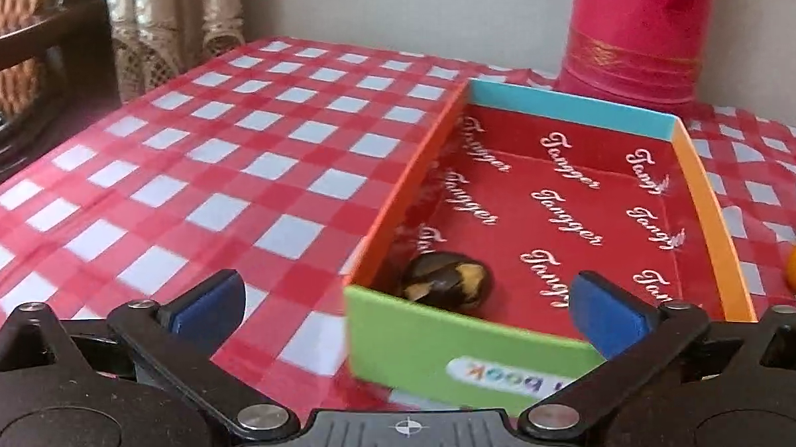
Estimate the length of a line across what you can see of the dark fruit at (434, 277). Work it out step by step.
Real size ≈ 4.2 cm
Opposite edges: (404, 272), (491, 288)
Size in pixels = sqrt((491 - 404)^2 + (288 - 272)^2) = 88 px
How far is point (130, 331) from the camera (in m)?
0.080
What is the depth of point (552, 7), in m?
0.553
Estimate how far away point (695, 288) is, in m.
0.230
